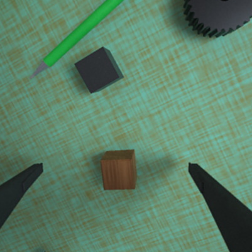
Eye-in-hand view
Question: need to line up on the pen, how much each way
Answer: left by 0.7 inches and up by 4.2 inches

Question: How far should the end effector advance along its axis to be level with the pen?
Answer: 1.0 inches

